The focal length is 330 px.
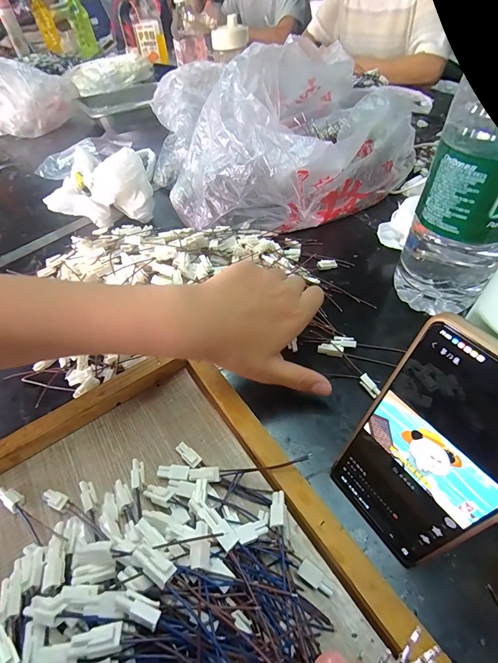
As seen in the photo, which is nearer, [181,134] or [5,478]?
[5,478]

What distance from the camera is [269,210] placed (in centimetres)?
47.4

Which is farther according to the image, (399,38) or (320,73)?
(399,38)

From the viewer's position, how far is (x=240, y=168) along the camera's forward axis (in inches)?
16.15

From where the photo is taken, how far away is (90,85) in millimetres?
1094

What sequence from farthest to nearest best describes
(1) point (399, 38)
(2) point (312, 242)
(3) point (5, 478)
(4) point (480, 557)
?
(1) point (399, 38) → (2) point (312, 242) → (3) point (5, 478) → (4) point (480, 557)

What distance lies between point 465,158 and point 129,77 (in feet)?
4.17

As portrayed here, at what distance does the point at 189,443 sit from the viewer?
0.29 metres

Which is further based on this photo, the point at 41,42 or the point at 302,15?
the point at 41,42

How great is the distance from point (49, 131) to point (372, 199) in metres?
0.94

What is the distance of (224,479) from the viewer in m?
0.26

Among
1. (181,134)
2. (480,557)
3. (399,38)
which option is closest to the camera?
(480,557)

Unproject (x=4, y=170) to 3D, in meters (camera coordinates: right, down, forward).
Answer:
(-0.568, -0.373, 0.766)

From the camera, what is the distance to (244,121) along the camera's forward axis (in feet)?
1.35

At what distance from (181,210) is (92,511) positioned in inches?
15.96

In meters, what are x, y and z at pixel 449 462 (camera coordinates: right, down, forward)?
(0.107, 0.070, 0.175)

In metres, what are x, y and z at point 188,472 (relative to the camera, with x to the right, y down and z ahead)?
(-0.049, 0.113, 0.264)

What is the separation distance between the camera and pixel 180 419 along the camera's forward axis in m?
0.31

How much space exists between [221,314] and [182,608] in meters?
0.18

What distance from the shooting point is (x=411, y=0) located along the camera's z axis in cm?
93.6

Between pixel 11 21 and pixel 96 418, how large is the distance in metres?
2.48

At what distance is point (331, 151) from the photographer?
0.42m

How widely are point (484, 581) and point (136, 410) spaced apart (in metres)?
0.30
